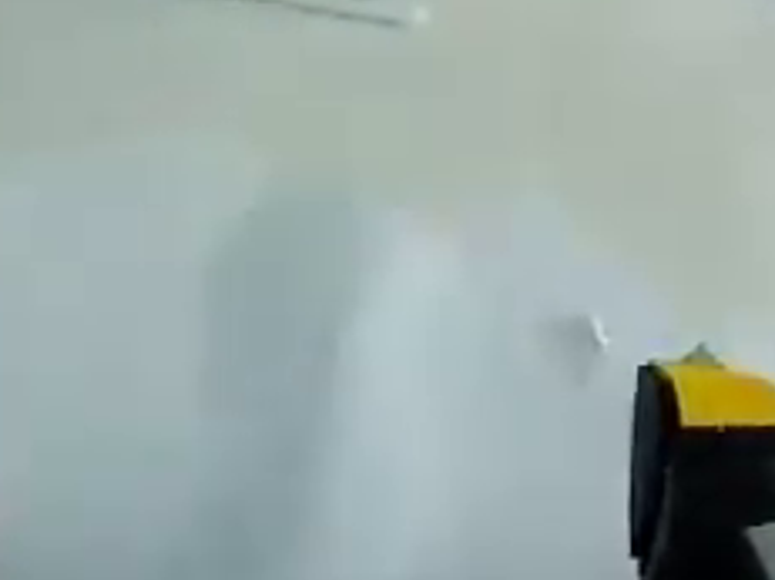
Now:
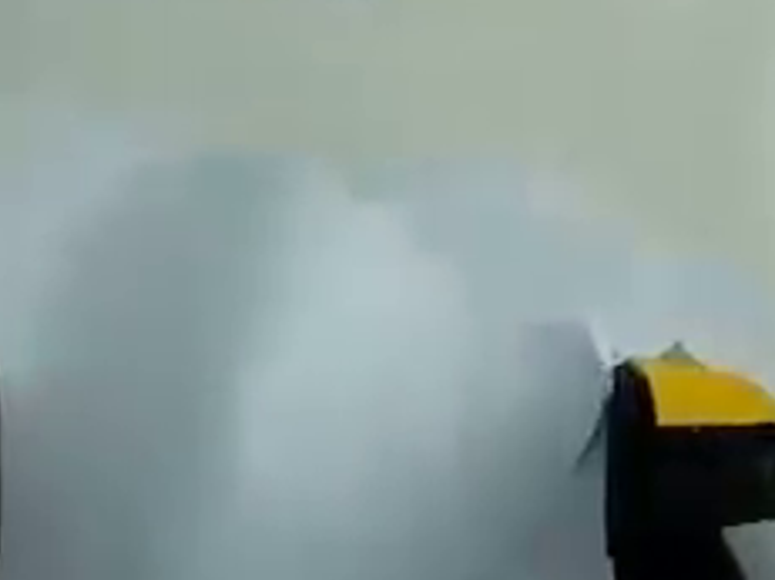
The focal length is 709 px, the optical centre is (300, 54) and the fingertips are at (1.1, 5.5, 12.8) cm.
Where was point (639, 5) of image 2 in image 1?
[648, 57]
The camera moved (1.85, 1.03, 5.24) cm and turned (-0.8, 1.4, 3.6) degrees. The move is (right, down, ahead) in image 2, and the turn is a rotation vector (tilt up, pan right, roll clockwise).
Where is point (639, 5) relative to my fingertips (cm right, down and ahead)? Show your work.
Same point in image 1: (648, 57)
Lens distortion: too large to triangulate
Depth by eye ~ 32.7 cm
Right of the camera ~ 17.0 cm
Down from the camera ~ -2.5 cm
Offset = (right, down, depth) - fingertips = (17.0, -2.5, 32.7) - (1.1, 5.5, 12.8) = (15.9, -8.0, 19.9) cm
Between the fingers? no
